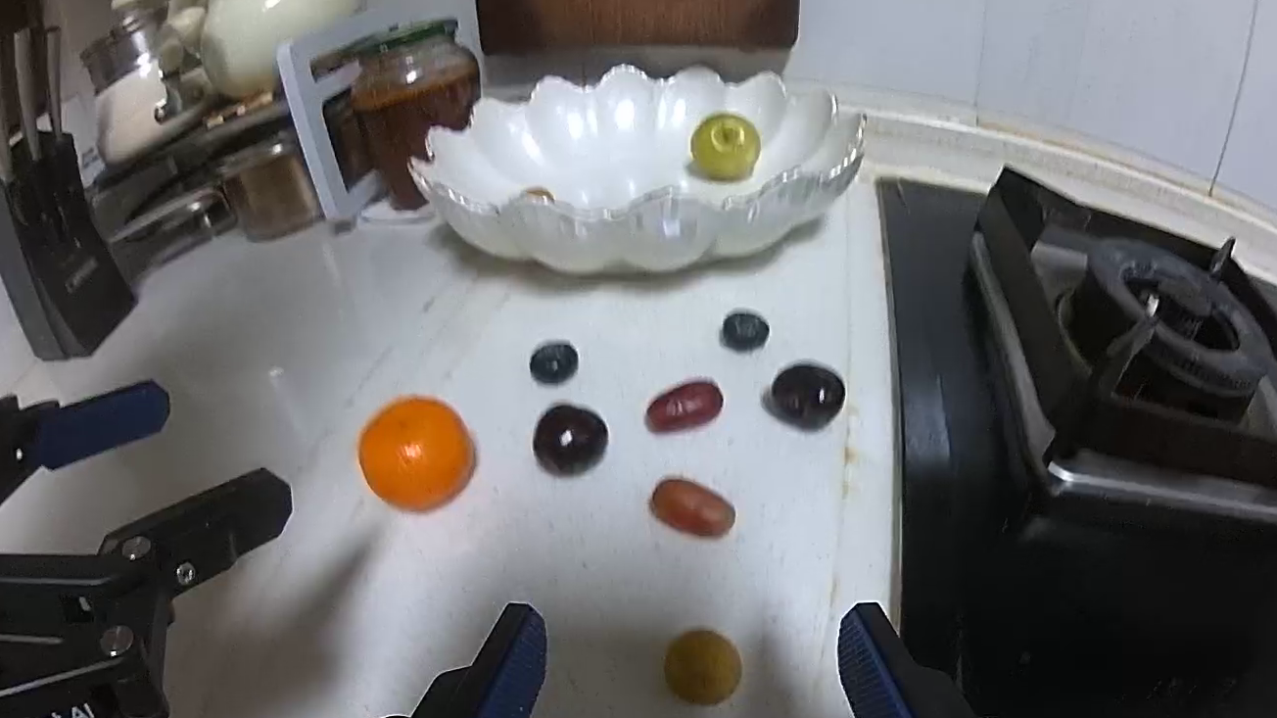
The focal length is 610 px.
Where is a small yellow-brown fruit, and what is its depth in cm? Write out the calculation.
Position in the image: (701, 666)
Endpoints: (664, 667), (742, 667)
Apparent size = 742 - 664 = 78 px
Actual size ≈ 2.2 cm
Distance from the camera = focal length · actual size / apparent size = 610 · 2.2 / 78 = 17.2 cm
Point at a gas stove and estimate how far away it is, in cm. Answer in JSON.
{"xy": [1163, 385], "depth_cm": 20.8}
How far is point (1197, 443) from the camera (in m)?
0.18
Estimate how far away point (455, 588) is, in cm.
19.8
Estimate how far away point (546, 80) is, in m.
0.41
